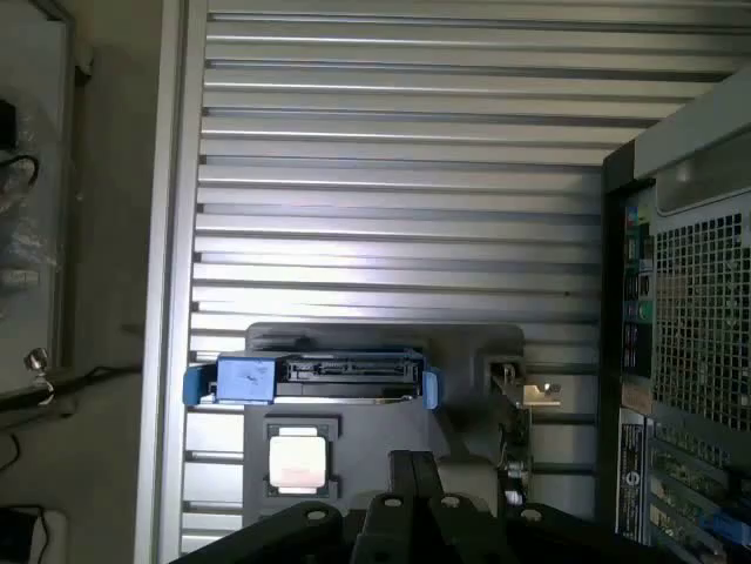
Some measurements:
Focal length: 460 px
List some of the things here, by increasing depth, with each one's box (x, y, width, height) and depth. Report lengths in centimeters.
metal bracket: [488, 362, 73, 47], 32.5 cm
dark gray tray: [243, 323, 280, 201], 36.1 cm

